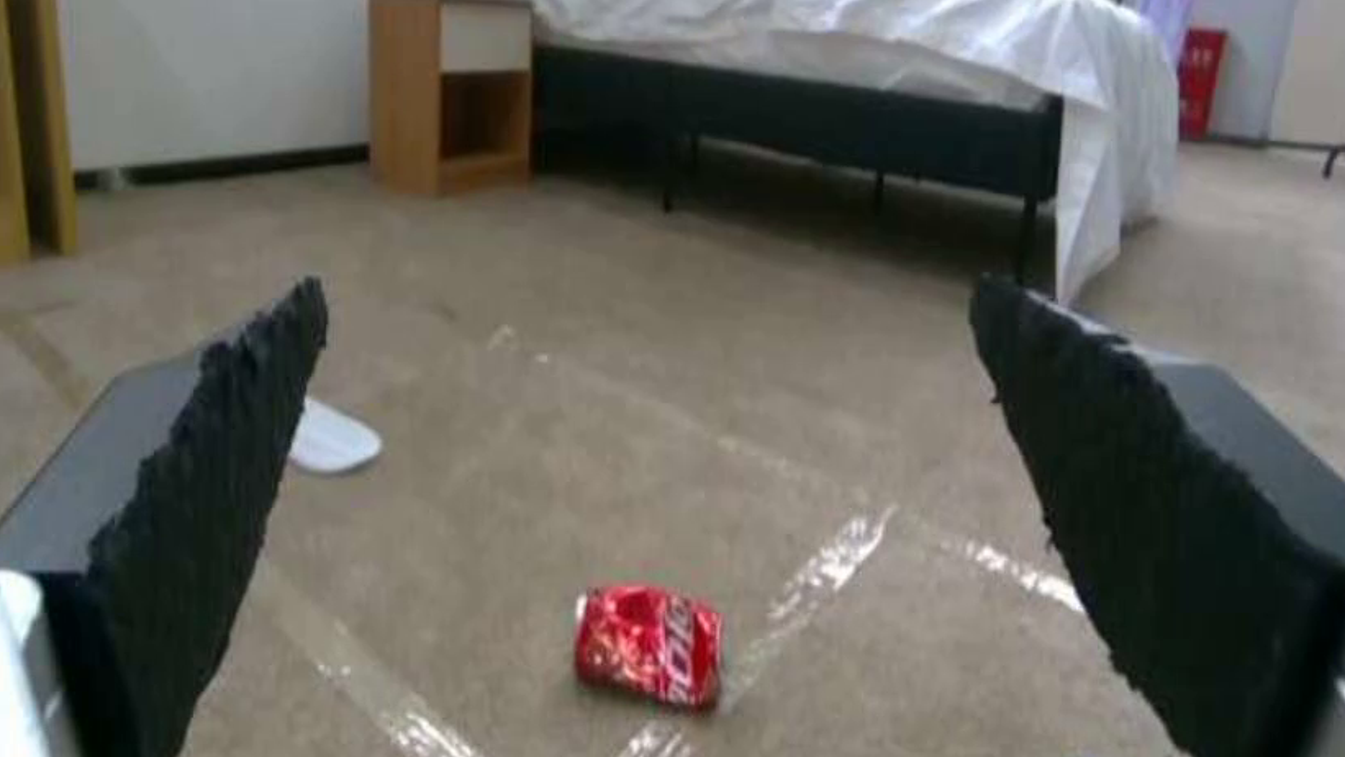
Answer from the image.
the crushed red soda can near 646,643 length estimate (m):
0.13
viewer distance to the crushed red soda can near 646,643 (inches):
28
